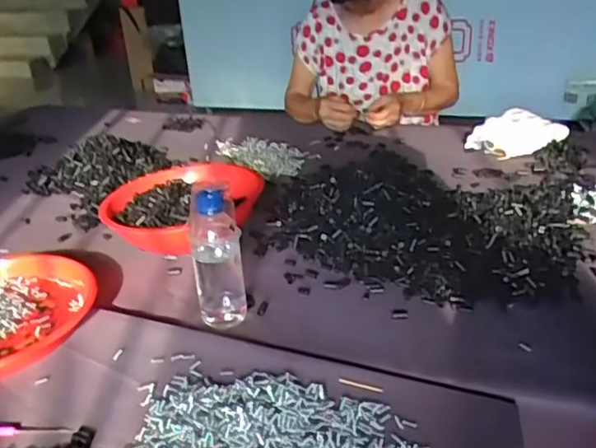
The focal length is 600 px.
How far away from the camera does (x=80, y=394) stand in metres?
0.62

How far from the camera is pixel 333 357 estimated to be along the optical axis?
2.174 feet

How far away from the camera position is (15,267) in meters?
0.82

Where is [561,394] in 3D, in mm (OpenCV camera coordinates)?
(265, 172, 602)

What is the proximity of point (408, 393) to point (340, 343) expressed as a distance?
4.44 inches

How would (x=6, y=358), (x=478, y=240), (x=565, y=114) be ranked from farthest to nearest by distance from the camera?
(x=565, y=114)
(x=478, y=240)
(x=6, y=358)

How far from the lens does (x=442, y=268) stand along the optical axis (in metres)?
0.79

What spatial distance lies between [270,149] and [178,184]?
13.46 inches

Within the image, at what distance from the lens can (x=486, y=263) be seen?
2.626ft

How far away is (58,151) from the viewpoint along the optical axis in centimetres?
135.3

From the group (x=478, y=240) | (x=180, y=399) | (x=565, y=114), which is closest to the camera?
(x=180, y=399)

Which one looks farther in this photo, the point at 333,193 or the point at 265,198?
the point at 265,198

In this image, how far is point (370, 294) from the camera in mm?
779

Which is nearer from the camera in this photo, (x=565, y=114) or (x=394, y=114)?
(x=394, y=114)

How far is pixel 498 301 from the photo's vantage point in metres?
0.74

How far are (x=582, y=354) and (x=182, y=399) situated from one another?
428 mm

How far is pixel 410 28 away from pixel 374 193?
542 mm

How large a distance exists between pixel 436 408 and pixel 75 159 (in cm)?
89.6

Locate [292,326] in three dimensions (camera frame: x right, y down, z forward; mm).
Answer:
(-6, 123, 721)

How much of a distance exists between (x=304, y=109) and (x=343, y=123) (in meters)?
0.18

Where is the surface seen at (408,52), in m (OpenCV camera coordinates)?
(0.247, -0.383, 1.335)

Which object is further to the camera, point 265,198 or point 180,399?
point 265,198

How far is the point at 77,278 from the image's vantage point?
2.612ft
